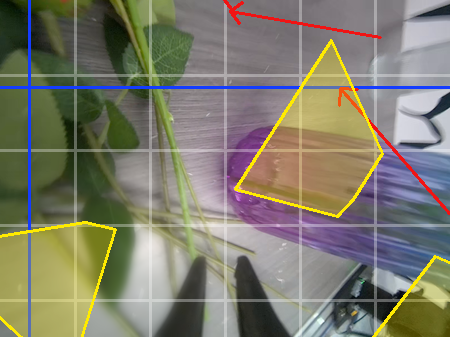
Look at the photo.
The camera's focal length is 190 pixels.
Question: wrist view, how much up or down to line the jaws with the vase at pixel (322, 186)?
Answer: up by 1.2 centimeters

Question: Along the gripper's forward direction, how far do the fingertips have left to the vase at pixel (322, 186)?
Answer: roughly 5.0 centimeters

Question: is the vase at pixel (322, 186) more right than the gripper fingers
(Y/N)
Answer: Y

